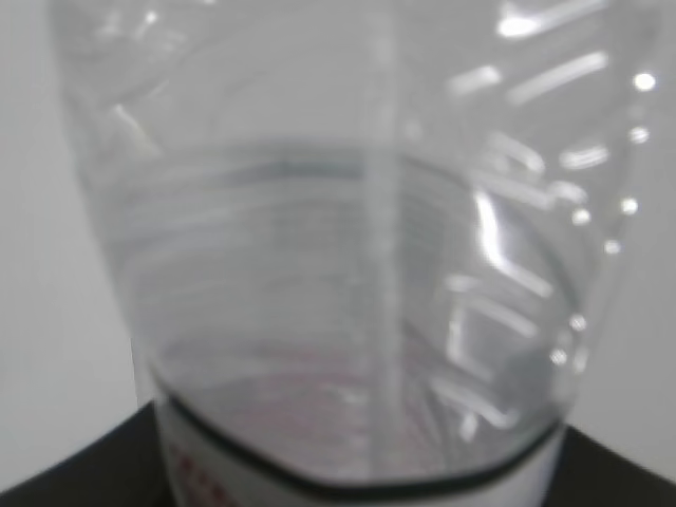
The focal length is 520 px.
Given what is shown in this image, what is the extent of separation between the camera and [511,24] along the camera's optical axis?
0.460m

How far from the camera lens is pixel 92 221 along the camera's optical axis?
429 mm

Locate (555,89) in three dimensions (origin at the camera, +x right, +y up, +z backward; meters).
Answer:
(0.194, 0.131, -0.472)

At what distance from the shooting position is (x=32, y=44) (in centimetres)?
35.8

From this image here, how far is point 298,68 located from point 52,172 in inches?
7.92

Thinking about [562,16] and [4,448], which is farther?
[562,16]

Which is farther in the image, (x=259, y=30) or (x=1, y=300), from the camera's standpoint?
(x=259, y=30)

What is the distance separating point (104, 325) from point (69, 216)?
105mm

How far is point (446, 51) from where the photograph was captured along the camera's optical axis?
45.9 centimetres

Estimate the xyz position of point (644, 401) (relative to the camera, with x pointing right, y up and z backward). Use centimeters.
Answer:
(22.6, -12.4, -38.8)

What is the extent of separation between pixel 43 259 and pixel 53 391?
0.094m

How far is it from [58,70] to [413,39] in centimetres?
27.9

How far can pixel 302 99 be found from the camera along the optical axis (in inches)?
16.58

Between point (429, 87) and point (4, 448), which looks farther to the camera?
point (429, 87)

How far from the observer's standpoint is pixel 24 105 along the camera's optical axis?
1.148 feet

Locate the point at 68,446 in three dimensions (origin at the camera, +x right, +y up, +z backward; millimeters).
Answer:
(-202, -157, -387)

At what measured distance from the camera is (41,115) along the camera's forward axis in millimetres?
369

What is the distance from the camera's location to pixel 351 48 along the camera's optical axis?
0.424 m

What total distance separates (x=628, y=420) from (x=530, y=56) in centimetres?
31.2

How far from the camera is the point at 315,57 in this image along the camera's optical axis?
42.3 cm

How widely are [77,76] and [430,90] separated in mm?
273
